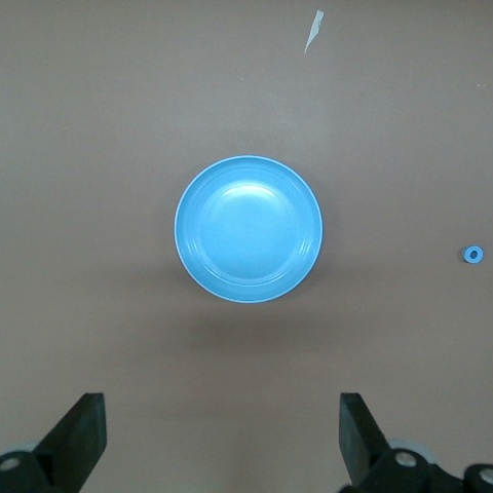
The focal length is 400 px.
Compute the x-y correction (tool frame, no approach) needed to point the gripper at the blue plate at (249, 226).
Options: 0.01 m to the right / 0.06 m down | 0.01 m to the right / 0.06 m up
0.01 m to the right / 0.06 m up
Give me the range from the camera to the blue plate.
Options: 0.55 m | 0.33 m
0.55 m
